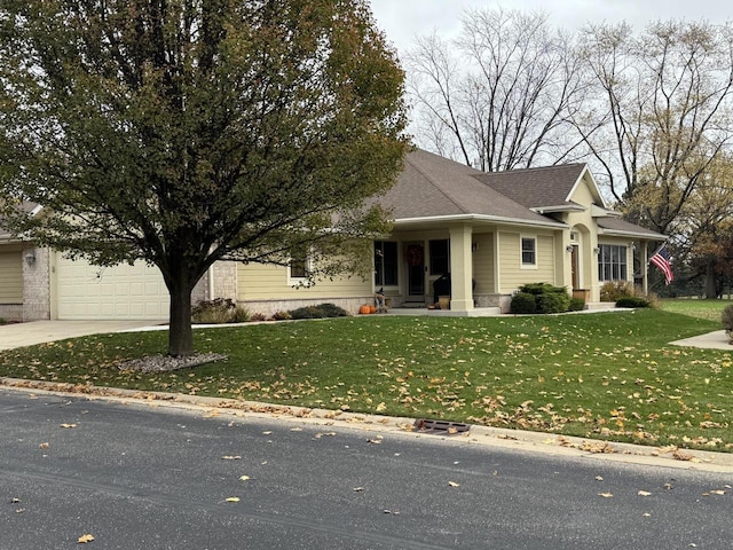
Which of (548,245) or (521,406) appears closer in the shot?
(521,406)

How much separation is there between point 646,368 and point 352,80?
21.5 ft

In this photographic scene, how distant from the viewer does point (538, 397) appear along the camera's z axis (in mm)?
9289

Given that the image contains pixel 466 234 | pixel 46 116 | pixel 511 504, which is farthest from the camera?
pixel 466 234

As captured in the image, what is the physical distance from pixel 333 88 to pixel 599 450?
6.83m

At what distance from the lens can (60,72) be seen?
10797mm

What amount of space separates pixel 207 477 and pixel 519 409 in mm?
4160

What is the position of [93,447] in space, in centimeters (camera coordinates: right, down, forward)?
(-270, 170, 702)

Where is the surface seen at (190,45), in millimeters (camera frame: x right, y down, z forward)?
(-2664, -3480, 10781)

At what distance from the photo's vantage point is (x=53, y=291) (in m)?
22.0

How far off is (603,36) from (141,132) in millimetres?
40847

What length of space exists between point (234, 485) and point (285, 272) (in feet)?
49.1

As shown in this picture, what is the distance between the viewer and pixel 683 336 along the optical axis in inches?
667

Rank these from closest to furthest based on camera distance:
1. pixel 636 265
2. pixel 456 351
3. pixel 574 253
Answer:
pixel 456 351, pixel 574 253, pixel 636 265

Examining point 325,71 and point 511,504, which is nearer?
point 511,504

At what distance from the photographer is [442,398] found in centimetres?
943

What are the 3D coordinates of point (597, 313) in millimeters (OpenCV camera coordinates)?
(7183, 1194, 22141)

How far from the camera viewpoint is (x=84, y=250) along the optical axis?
1208 cm

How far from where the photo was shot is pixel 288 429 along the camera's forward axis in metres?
8.04

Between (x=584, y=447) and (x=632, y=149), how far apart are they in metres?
42.2

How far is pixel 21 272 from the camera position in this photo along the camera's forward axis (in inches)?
904

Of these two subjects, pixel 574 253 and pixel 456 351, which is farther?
pixel 574 253

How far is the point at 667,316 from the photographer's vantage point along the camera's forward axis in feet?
75.6
